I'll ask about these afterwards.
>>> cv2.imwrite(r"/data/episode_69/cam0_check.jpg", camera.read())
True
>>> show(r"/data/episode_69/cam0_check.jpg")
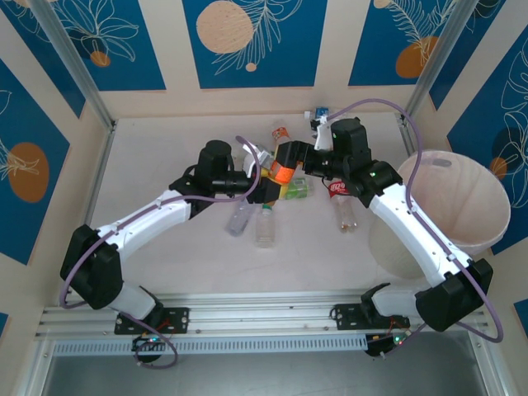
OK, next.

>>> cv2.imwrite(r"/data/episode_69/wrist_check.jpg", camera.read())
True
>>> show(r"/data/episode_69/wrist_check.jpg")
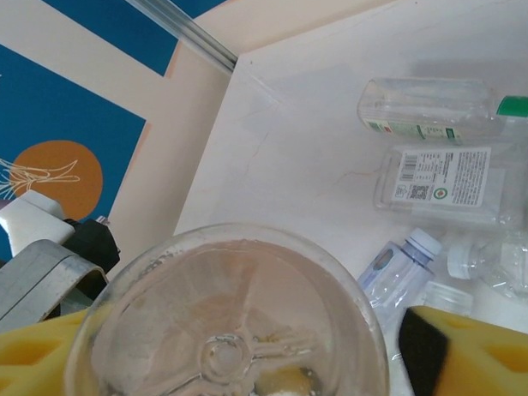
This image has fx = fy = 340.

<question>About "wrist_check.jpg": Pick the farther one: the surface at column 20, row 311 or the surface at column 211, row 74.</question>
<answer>the surface at column 211, row 74</answer>
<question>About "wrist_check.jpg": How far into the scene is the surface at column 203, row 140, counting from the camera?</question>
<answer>33.3 inches</answer>
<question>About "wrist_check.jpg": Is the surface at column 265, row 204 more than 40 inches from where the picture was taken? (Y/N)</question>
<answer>N</answer>
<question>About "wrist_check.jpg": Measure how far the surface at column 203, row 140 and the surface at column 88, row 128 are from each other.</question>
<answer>10.6 inches</answer>
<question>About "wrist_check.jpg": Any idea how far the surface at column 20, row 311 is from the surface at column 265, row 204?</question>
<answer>18.9 inches</answer>
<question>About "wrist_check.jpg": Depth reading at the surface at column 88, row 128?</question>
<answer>26.3 inches</answer>
